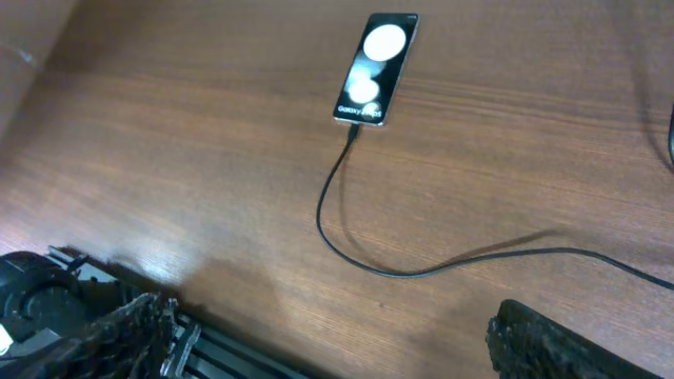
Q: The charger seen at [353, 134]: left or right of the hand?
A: right
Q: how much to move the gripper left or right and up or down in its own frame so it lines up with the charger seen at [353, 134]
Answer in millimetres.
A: right by 22 millimetres; down by 46 millimetres
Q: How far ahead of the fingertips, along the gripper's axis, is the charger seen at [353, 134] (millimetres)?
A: around 351 millimetres
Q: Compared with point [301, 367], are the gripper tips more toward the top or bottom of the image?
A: top
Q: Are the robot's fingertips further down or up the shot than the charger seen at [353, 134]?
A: down
